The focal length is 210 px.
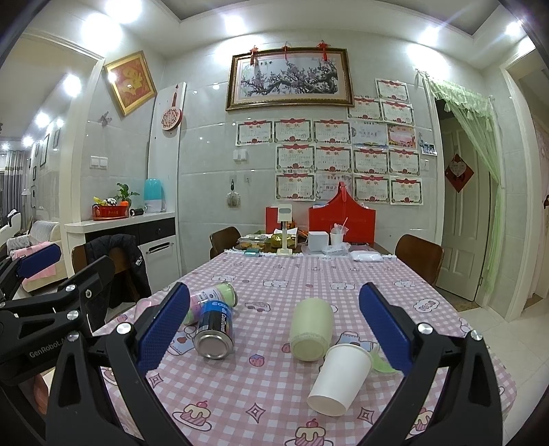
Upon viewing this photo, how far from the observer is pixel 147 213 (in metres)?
1.435

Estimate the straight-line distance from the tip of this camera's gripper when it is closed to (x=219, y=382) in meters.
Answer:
0.246

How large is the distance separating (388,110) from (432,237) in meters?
1.023

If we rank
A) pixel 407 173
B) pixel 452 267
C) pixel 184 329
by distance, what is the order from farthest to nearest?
pixel 452 267 > pixel 407 173 > pixel 184 329

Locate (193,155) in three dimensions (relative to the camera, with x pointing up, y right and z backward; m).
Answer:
(0.558, -0.647, -1.577)

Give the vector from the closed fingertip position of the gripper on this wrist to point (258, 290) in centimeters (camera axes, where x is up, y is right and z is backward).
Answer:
(-15.7, -4.3, -47.1)

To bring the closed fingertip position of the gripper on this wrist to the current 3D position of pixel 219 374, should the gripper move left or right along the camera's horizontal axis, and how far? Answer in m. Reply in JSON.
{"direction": "left", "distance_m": 0.085}

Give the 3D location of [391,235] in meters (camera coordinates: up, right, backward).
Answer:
(-0.084, 0.854, -1.364)

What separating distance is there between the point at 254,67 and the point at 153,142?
1103 mm

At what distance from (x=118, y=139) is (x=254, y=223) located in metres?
1.311

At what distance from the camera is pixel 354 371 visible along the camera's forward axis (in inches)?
8.12

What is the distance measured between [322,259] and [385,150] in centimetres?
98.2

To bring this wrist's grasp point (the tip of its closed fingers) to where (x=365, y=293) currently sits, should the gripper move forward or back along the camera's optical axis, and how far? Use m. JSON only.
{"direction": "back", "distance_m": 0.027}

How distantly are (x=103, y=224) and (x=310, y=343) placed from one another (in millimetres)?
1215

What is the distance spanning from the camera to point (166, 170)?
1.614 meters

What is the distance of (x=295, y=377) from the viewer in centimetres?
26.3

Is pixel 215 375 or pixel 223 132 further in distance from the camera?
pixel 223 132

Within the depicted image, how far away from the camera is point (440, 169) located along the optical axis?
1220 millimetres

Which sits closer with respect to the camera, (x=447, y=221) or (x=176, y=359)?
(x=176, y=359)

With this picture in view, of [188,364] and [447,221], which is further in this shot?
[447,221]

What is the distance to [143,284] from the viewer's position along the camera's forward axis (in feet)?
3.292

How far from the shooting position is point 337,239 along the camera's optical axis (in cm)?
105.2

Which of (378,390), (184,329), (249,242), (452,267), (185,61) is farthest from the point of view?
(452,267)

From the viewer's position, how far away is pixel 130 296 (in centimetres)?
99.8

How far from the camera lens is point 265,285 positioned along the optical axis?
63.6 centimetres

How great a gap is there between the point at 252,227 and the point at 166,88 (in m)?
1.578

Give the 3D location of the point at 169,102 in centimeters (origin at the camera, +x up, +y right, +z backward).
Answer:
(111.4, -94.5, -153.9)
